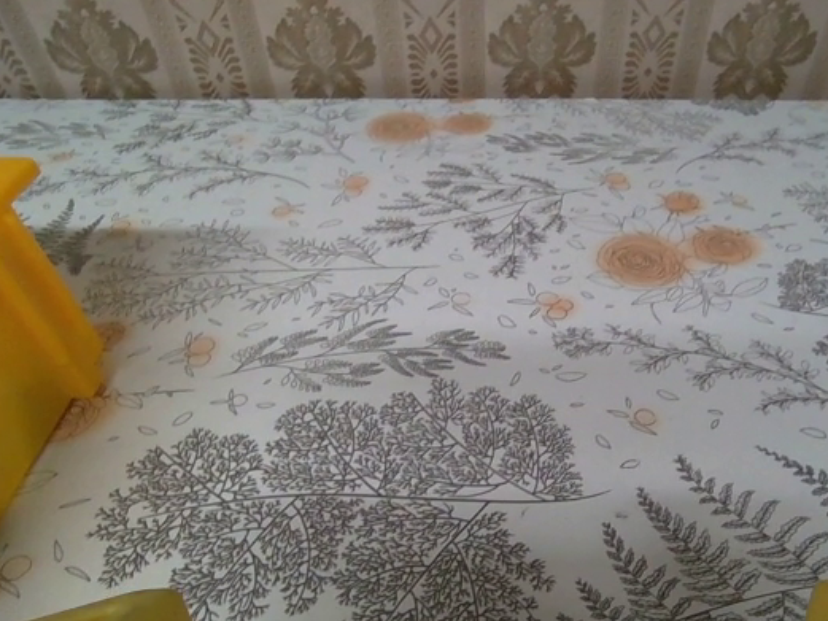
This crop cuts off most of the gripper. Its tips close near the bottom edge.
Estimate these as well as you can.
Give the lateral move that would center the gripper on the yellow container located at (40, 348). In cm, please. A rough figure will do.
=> 15 cm left
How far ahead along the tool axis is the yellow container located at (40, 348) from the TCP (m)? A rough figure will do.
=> 0.12 m
